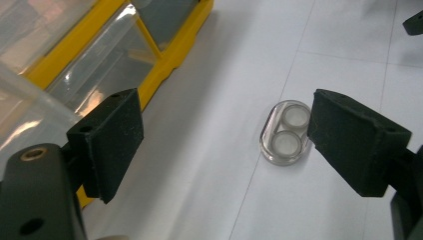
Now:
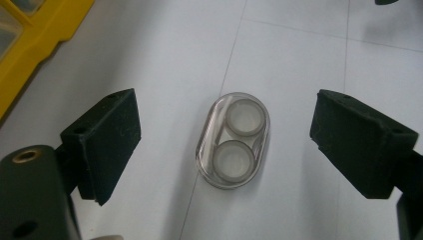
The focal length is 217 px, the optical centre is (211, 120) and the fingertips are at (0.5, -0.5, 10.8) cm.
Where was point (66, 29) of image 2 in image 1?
[178, 61]
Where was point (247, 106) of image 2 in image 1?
[298, 109]
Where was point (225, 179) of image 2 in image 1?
[280, 155]
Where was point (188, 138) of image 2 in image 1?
[254, 131]
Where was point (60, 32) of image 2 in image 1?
[175, 62]
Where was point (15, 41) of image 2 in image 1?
[153, 69]
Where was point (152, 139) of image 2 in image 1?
[228, 131]
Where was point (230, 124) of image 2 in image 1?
[285, 120]
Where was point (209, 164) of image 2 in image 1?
[269, 144]
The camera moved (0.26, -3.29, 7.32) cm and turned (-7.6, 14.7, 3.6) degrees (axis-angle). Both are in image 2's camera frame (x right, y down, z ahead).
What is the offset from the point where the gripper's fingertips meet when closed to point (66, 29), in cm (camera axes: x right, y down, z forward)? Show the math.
In image 1: (178, 61)
Lens distortion: small
With the camera's turn undone = (178, 61) rotated by (7.6, -14.7, -3.6) degrees = (109, 27)
Disparity in x = 109 − 66 = 43 px
Pixels from centre = 109 − 211 = -102 px
Depth = (focal length × move right − pixels from centre × move ahead) / disparity = (217 × 0.26 − (-102) × 7.32) / 43 = (56.42 − (-746.64)) / 43 = 803.06 / 43 = 18.7 cm
Right of the camera = (x − centre x) × depth / focal length = (66 − 211) × 18.7 / 217 = -12.5 cm
Down from the camera = (y − centre y) × depth / focal length = (29 − 120) × 18.7 / 217 = -7.8 cm
Offset = (right, down, depth) − fingertips = (-12.5, -7.8, 18.7) − (0.5, -0.5, 10.8) = (-13.0, -7.3, 7.9) cm
Between the fingers? no
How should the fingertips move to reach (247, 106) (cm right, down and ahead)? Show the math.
In image 1: (298, 109)
Lens distortion: small
With the camera's turn undone = (298, 109) rotated by (7.6, -14.7, -3.6) degrees = (237, 78)
Disparity in y = 78 − 106 = -28 px
Pixels from centre = 78 − 120 = -42 px
Depth = (focal length × move down − pixels from centre × move ahead) / disparity = (217 × (-3.29) − (-42) × 7.32) / (-28) = (-713.93 − (-307.44)) / (-28) = -406.49 / (-28) = 14.5 cm
Right of the camera = (x − centre x) × depth / focal length = (247 − 211) × 14.5 / 217 = 2.4 cm
Down from the camera = (y − centre y) × depth / focal length = (106 − 120) × 14.5 / 217 = -0.9 cm
Offset = (right, down, depth) − fingertips = (2.4, -0.9, 14.5) − (0.5, -0.5, 10.8) = (1.9, -0.4, 3.7) cm
Between the fingers? no
